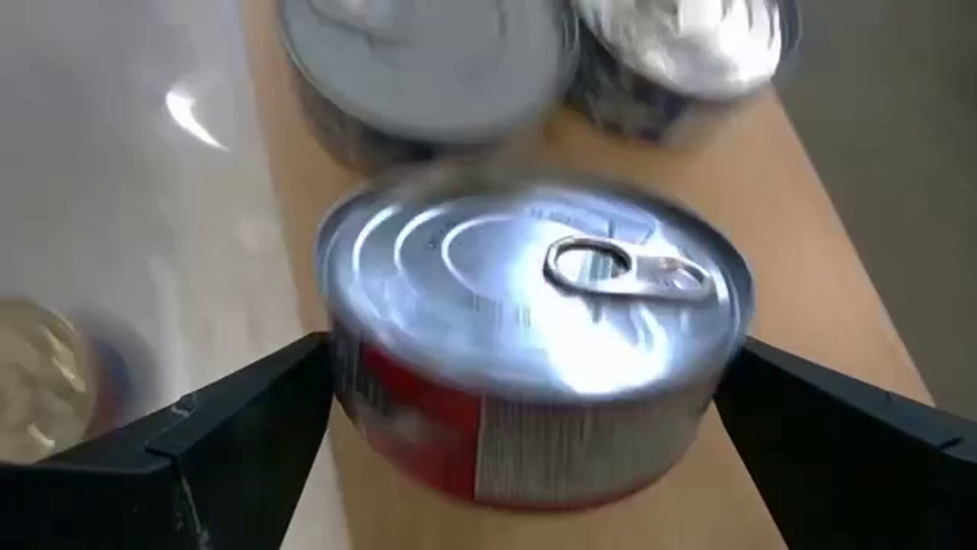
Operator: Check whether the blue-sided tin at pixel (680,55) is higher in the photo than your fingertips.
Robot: yes
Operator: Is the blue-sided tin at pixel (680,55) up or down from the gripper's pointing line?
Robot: up
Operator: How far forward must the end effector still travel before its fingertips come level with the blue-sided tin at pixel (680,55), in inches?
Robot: 2.8 in
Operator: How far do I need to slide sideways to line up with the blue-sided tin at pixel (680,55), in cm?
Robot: right 4.9 cm
